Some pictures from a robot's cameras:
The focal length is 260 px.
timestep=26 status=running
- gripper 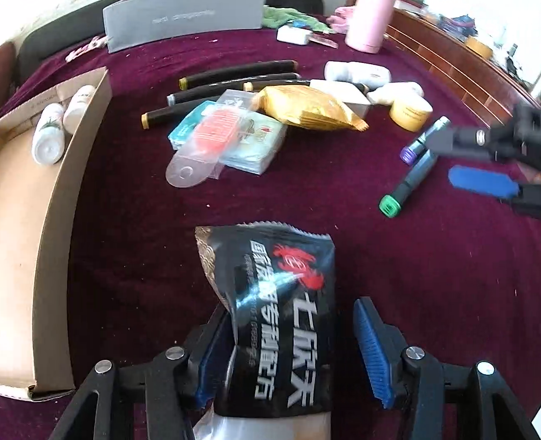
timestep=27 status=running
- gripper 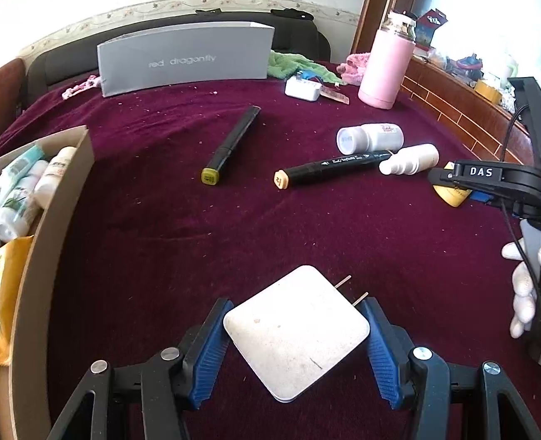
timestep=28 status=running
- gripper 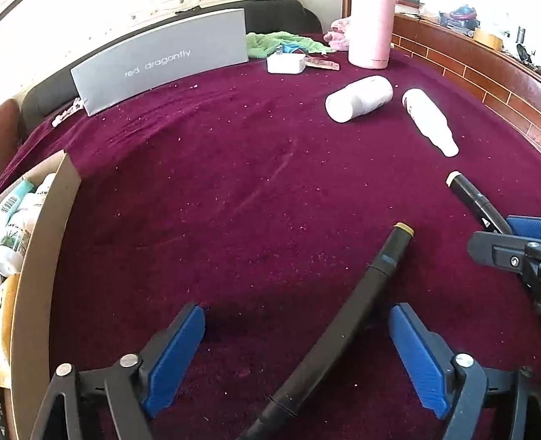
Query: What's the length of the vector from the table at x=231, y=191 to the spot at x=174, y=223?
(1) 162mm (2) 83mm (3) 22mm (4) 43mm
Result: 4
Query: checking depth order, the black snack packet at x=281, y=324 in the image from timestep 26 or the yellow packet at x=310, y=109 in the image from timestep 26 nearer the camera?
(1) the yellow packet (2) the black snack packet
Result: 2
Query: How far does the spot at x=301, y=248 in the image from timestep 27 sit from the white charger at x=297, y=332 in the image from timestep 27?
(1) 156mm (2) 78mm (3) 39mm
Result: 2
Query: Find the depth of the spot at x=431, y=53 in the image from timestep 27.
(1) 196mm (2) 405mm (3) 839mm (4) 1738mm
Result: 3
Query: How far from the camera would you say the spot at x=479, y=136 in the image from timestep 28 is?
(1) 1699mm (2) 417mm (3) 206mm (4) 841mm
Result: 3
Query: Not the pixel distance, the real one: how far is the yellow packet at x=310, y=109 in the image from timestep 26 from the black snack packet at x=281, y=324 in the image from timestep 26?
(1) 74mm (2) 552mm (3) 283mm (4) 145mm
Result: 4
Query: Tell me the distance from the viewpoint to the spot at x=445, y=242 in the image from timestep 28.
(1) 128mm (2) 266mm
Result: 1
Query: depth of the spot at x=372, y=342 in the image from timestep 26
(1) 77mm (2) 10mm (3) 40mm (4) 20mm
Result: 1
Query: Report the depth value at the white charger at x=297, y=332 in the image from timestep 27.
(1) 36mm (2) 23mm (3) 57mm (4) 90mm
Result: 4
